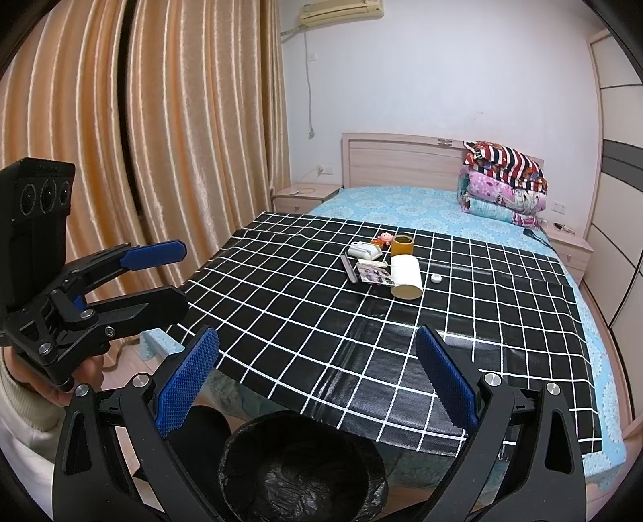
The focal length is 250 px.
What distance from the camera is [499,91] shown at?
1076 mm

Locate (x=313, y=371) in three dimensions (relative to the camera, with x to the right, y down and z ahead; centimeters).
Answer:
(-0.9, 13.2, 28.6)

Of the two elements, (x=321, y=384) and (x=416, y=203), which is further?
(x=416, y=203)

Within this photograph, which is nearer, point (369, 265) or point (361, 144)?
point (369, 265)

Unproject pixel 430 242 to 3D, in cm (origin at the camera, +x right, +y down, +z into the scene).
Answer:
(23.0, -4.6, 48.4)

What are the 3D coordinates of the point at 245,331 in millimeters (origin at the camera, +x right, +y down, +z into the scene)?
(-115, 102, 353)

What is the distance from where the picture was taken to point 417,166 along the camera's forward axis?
66.98 inches

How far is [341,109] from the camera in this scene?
5.413 feet

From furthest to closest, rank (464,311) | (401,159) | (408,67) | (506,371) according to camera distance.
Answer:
(401,159) → (408,67) → (464,311) → (506,371)

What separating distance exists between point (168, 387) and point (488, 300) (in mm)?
422

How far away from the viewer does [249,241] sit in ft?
1.960

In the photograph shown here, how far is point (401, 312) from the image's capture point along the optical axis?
34.8 cm

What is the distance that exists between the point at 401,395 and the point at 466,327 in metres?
0.145

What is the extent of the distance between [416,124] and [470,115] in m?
0.432

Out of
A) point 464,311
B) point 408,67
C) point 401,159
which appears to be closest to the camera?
point 464,311

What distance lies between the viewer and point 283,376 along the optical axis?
28.2cm

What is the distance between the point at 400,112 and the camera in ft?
4.879

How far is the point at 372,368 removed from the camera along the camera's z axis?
0.919 feet

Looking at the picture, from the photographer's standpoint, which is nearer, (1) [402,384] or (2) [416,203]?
(1) [402,384]

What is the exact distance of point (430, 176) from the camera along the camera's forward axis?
169.8 centimetres

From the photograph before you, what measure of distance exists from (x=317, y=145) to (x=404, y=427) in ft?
6.747

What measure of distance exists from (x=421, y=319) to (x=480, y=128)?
1743 millimetres

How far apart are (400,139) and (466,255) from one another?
1.560m
